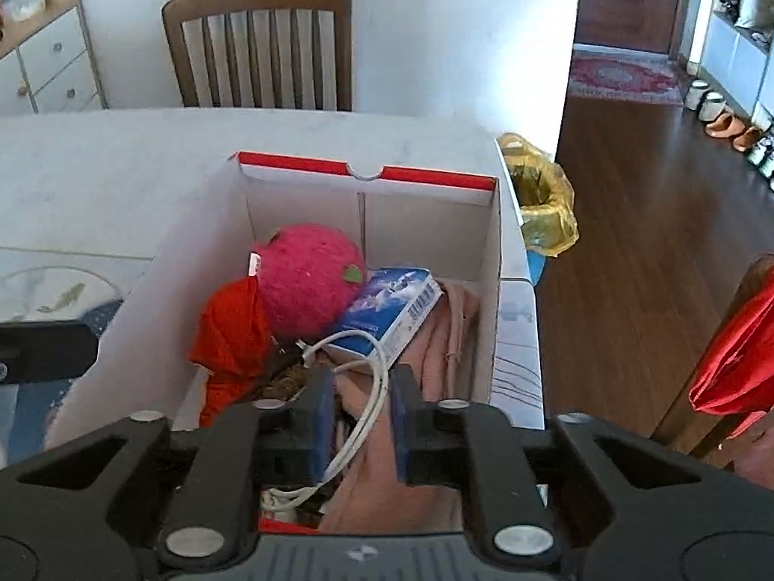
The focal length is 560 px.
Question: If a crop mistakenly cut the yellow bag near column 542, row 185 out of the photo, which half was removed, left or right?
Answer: Right.

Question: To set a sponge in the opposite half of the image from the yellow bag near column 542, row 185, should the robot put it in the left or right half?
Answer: Left.

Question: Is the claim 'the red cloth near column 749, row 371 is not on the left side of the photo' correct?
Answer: Yes.

